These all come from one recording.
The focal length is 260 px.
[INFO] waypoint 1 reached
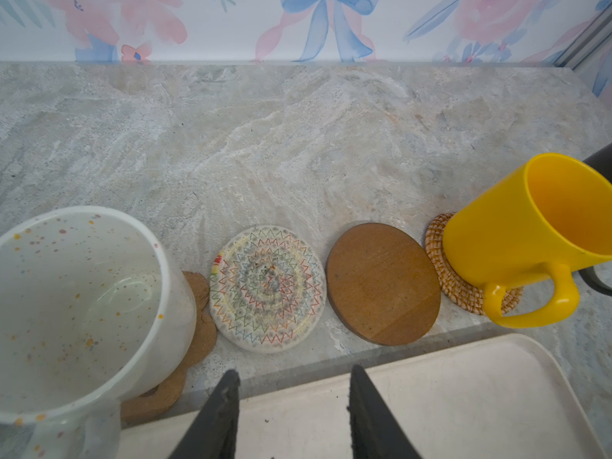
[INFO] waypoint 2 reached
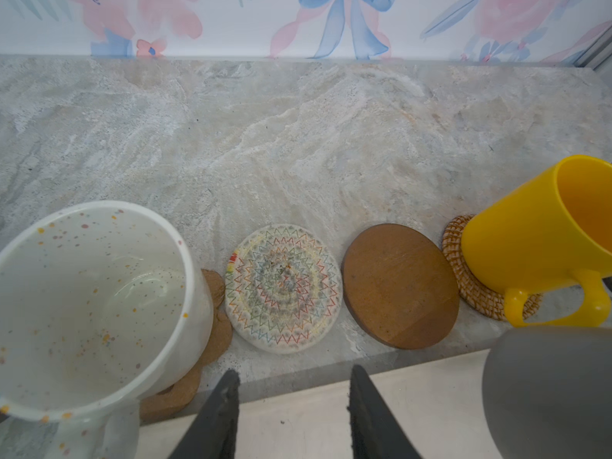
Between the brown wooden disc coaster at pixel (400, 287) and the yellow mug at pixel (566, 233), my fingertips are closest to the brown wooden disc coaster.
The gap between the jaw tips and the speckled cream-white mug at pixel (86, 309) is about 16.3 cm.
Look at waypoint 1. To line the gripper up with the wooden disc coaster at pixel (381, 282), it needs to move 8.7 cm right.
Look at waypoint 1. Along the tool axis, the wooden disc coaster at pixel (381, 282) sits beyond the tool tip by 13.3 cm.
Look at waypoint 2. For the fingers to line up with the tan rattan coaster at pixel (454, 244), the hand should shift 17.1 cm right.
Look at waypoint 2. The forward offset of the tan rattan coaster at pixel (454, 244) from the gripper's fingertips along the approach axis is 16.9 cm.
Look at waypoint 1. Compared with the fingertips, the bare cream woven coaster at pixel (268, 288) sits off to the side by 1.7 cm left.
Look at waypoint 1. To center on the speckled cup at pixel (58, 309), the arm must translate left.
